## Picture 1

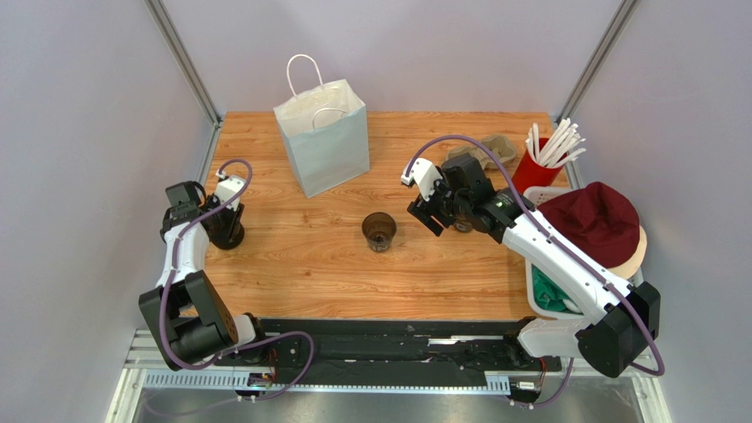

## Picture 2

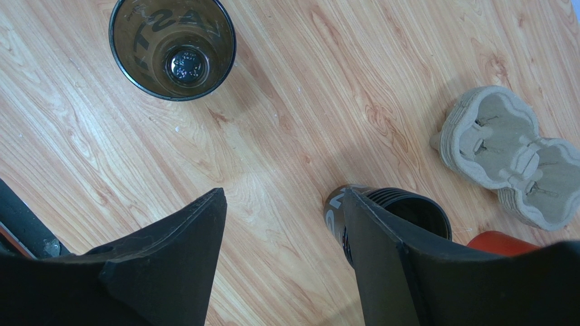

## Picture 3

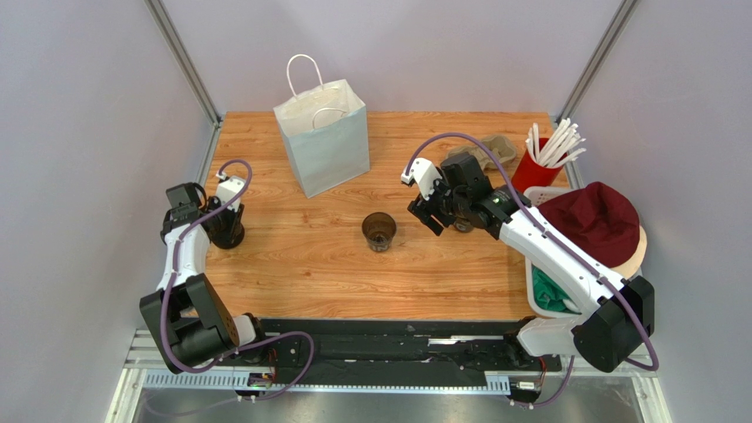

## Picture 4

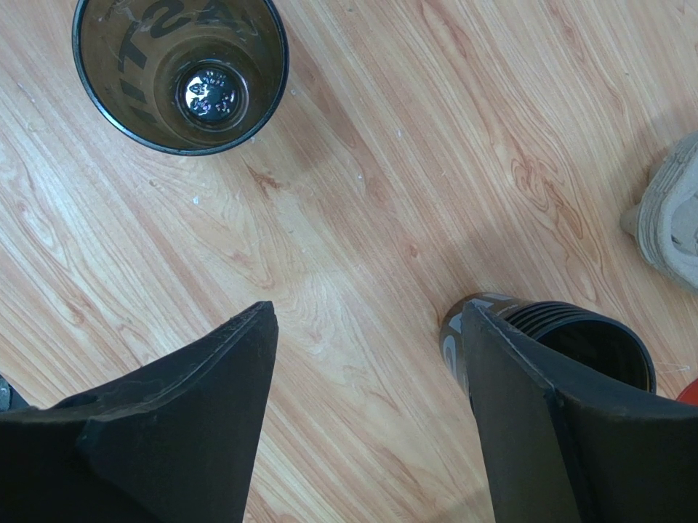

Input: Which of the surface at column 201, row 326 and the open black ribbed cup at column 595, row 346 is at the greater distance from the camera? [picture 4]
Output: the surface at column 201, row 326
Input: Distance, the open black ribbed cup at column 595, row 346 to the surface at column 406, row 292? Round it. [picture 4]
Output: 13 cm
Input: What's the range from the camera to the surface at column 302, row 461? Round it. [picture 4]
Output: 34 cm
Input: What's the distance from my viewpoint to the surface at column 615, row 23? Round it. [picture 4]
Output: 33 cm
